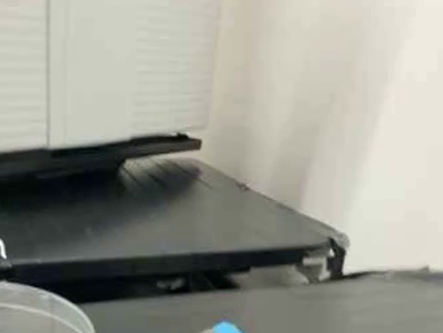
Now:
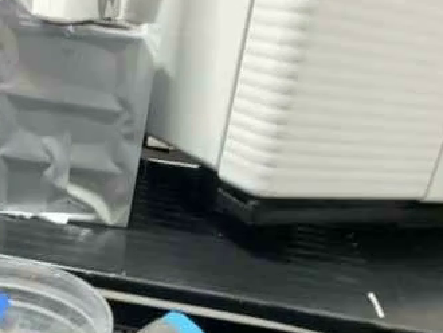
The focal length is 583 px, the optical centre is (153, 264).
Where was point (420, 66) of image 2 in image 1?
out of view
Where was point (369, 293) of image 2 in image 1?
out of view
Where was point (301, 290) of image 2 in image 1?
out of view
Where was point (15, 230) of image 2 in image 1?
out of view
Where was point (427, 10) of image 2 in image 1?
out of view
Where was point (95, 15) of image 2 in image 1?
out of view
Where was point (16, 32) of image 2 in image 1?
out of view
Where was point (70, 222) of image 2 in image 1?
out of view
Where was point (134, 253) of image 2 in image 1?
out of view
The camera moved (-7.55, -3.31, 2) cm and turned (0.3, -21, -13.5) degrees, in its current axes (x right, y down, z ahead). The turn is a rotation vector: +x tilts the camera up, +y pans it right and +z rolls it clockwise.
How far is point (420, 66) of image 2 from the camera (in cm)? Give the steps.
In image 1: out of view, so can't triangulate
Depth ≈ 32.0 cm
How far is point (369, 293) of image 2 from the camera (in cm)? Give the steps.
In image 1: out of view, so can't triangulate
Depth ≈ 31.6 cm
